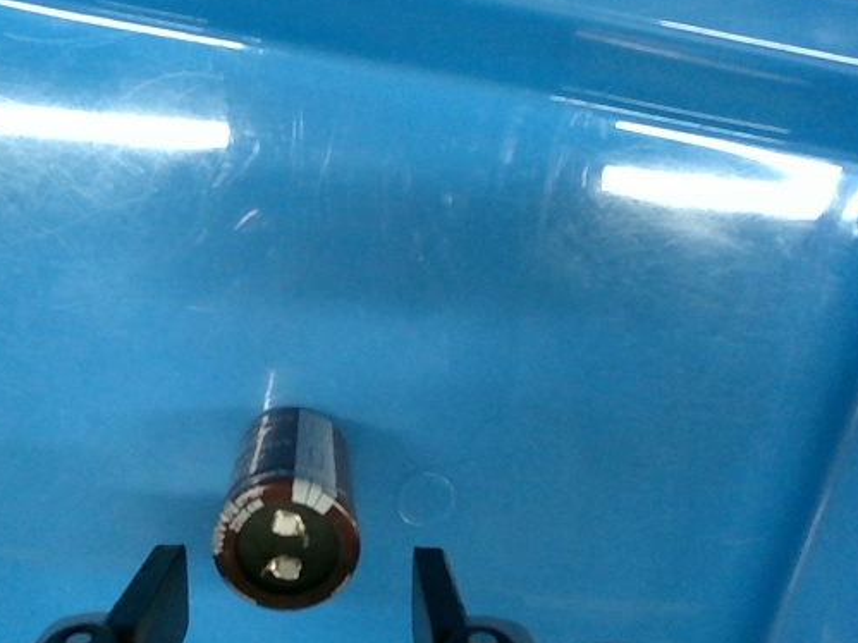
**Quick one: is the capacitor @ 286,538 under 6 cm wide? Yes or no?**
yes

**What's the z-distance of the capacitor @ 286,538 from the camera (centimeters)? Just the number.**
13.2

